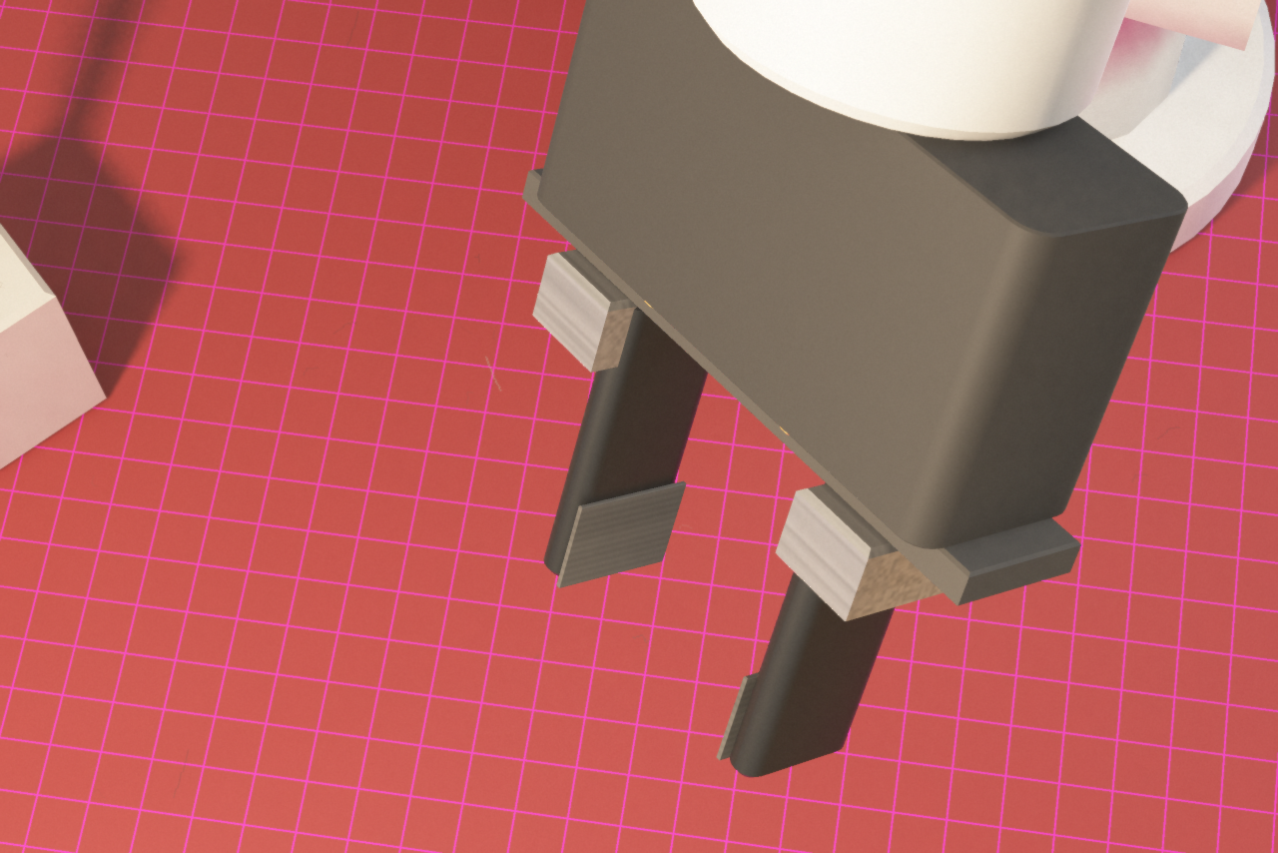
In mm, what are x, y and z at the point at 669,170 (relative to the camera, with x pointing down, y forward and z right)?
(-38, 401, 4)

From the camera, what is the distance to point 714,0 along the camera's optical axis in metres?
0.366

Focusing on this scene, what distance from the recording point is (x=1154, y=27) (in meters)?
0.763

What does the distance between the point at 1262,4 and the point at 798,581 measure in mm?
491

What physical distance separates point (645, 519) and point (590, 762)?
33.5 centimetres

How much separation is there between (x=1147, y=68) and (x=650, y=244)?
0.411 meters

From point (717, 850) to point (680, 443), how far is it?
339 millimetres

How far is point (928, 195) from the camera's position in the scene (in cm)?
35.9

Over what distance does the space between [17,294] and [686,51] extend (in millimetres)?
413

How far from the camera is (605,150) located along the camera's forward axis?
1.352 feet

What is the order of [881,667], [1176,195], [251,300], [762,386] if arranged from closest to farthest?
[1176,195] < [762,386] < [881,667] < [251,300]

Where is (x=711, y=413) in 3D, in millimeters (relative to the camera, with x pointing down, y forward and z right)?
(-4, 822, 22)

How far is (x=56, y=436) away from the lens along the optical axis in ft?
2.708

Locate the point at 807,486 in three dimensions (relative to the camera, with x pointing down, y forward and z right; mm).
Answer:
(18, 812, 50)

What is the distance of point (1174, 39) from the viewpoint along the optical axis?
785 millimetres

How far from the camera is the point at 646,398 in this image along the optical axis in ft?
1.432

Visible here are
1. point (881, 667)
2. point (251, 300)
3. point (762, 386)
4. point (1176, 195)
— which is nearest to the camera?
point (1176, 195)

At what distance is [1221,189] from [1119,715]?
164 mm

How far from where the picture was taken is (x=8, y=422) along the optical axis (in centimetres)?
80.1

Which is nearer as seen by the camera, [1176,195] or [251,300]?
[1176,195]

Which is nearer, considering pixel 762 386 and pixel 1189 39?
pixel 762 386

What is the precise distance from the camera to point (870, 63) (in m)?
0.353
